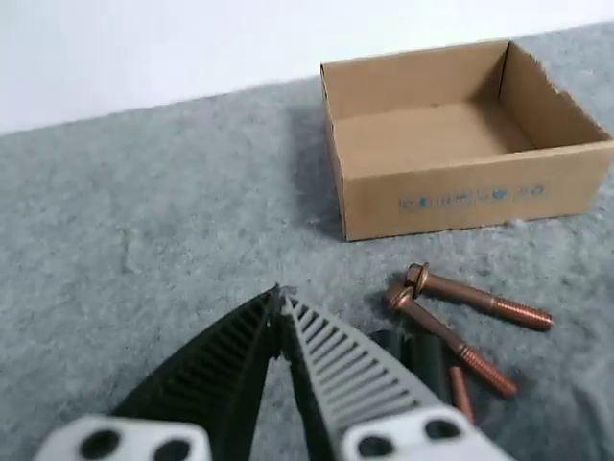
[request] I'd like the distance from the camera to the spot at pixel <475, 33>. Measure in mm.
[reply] It's about 439 mm away.
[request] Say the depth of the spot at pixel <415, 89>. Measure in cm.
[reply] Its depth is about 35.8 cm.
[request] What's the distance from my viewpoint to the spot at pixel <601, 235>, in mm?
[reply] Its depth is about 252 mm.
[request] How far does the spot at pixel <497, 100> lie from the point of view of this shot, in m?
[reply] 0.364 m.
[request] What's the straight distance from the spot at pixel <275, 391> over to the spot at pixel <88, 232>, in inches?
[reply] It comes to 7.5 in.
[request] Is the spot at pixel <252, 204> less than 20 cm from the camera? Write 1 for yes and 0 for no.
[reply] 0
